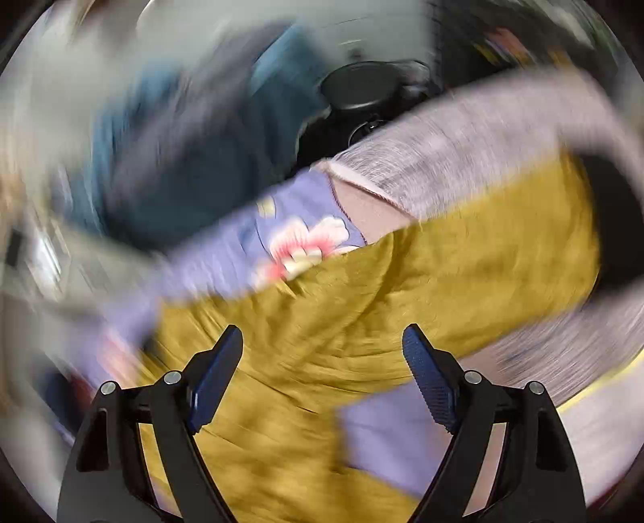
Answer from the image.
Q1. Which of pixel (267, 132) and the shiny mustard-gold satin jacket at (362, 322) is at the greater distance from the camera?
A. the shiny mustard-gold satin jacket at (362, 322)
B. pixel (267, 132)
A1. B

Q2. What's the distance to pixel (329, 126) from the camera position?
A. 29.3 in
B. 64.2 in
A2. A

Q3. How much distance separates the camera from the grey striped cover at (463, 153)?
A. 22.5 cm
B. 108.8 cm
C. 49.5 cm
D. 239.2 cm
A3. A

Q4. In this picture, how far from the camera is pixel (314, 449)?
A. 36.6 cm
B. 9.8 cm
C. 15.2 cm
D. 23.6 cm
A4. D

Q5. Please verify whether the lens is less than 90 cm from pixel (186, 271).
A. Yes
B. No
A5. A

